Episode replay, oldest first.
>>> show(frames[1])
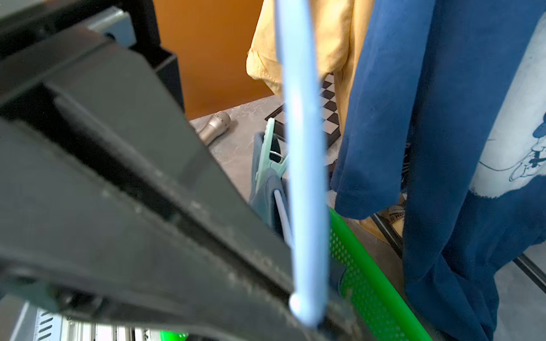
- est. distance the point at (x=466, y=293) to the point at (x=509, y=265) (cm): 13.7
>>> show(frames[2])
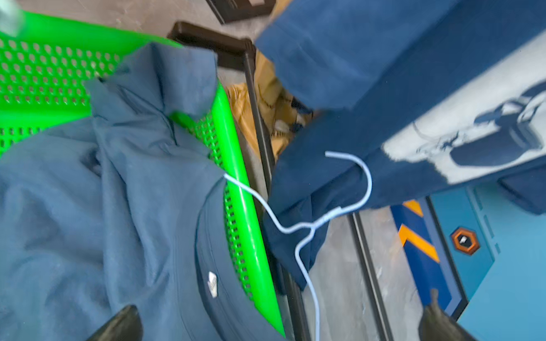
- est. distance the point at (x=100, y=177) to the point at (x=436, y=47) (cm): 28.2
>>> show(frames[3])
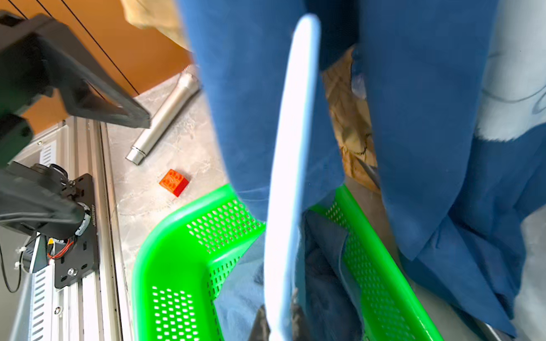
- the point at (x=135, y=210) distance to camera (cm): 50.8
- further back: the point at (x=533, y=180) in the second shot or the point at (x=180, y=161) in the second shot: point at (x=533, y=180) in the second shot
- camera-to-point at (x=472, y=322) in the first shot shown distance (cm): 34.7
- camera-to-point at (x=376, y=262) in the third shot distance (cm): 27.6
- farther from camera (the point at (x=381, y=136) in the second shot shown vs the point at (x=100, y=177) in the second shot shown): point at (x=100, y=177) in the second shot shown
